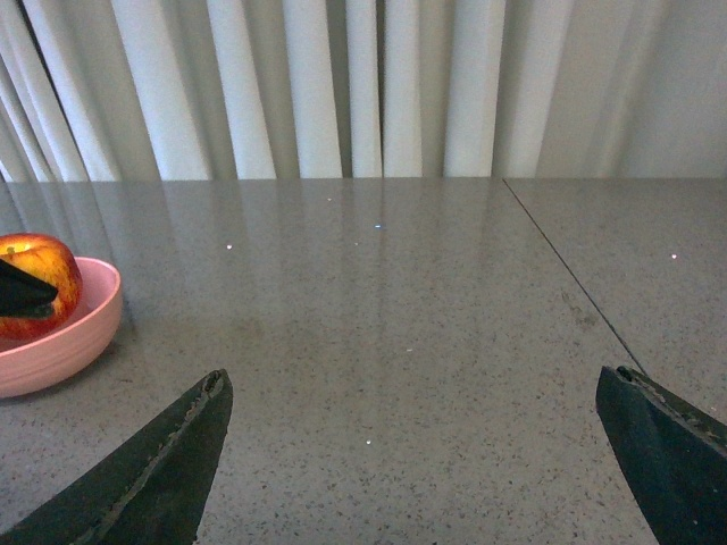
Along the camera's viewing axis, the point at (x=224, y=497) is 0.246 meters out.
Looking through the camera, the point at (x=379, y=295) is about 0.418 meters away.
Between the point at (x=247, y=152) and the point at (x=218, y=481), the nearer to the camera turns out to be the point at (x=218, y=481).
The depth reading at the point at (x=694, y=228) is 0.529 meters.
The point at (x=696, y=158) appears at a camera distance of 0.703 meters.
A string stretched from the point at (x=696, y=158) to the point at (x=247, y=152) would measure 0.701 meters.
